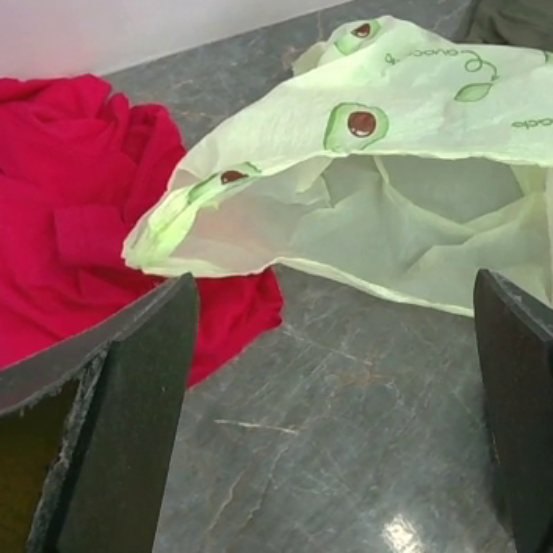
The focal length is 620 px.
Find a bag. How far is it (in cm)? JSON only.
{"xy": [466, 169], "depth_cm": 67.9}
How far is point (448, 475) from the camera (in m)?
0.515
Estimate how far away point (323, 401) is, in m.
0.523
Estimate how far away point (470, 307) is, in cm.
59.5
